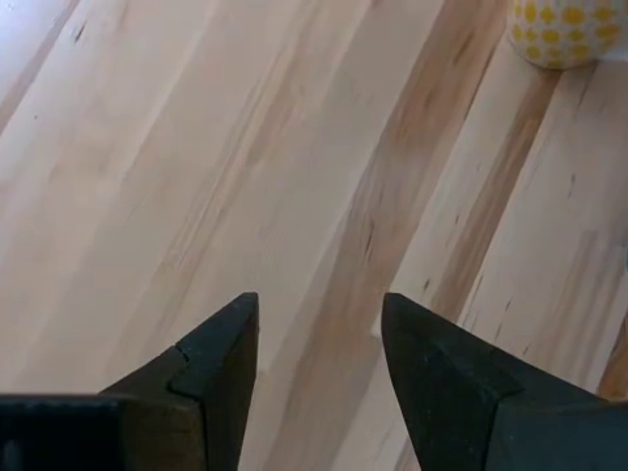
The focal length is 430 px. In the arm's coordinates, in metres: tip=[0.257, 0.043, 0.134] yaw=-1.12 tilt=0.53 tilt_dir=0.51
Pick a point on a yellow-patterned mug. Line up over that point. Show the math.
Yellow-patterned mug: at (565, 33)
Going straight down, the gripper lands at: (314, 316)
Error right in the image ≈ 0.136 m
Error up in the image ≈ 0.148 m
Image right, in the arm's axes = (cos(yaw), sin(yaw)) = (cos(-1.12), sin(-1.12)) = (0.436, -0.900)
Image up, in the arm's axes = (-sin(yaw), cos(yaw)) = (0.900, 0.436)
Move = error right × image right + error up × image up = 0.136 × (0.436, -0.900) + 0.148 × (0.900, 0.436) = (0.192, -0.058) m
Goal = tip + move = (0.257, 0.043) + (0.192, -0.058) = (0.449, -0.015) m
Length of the move = √(0.192² + (-0.058)²) = 0.201 m
Lined up before moving (within 0.02 m)? 0.201 ≥ 0.02, so no
